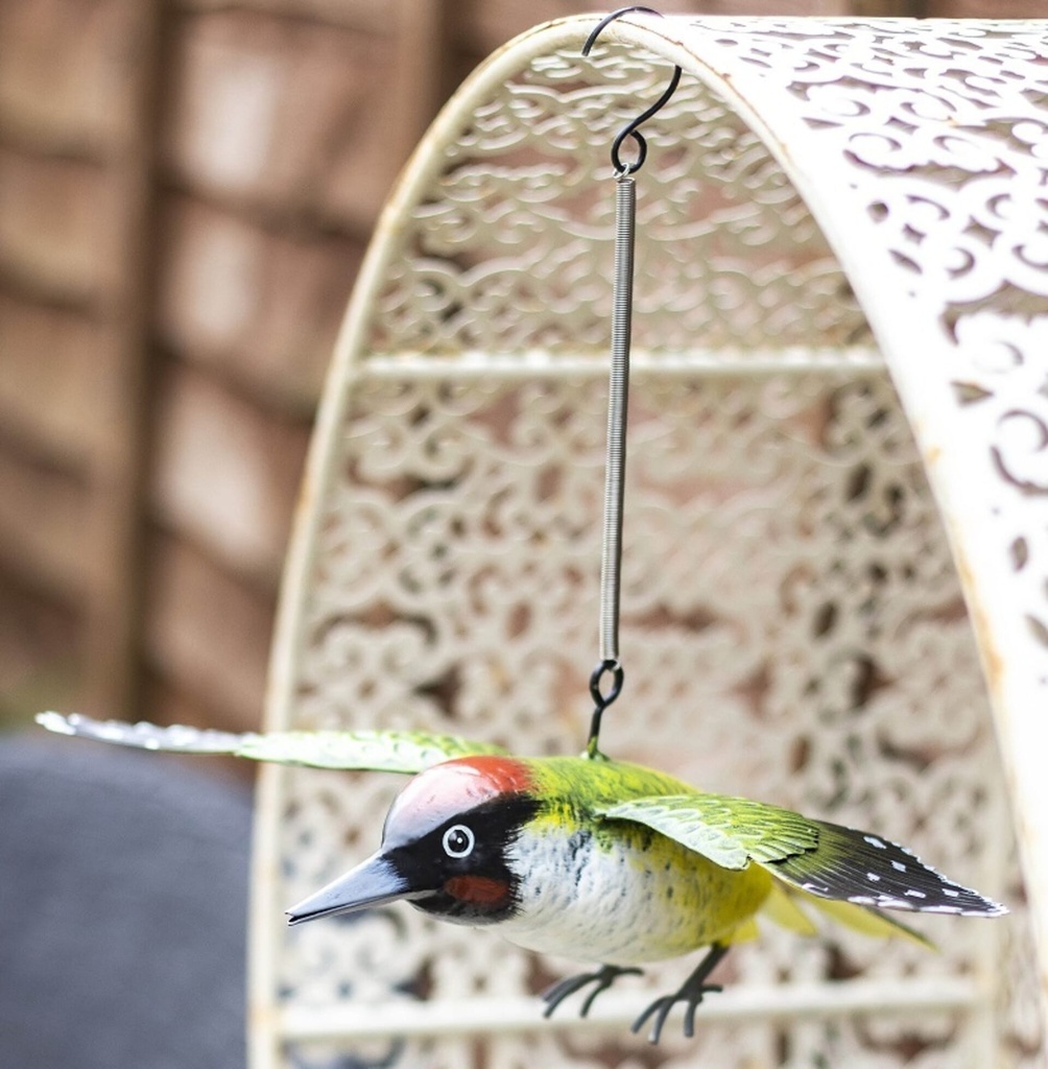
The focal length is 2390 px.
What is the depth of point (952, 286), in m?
0.643
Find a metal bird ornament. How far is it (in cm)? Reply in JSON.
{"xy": [584, 855], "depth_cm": 72.4}
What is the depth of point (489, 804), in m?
0.707
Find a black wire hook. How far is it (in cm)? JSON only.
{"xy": [644, 115], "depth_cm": 75.8}
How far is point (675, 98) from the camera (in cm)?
90.2
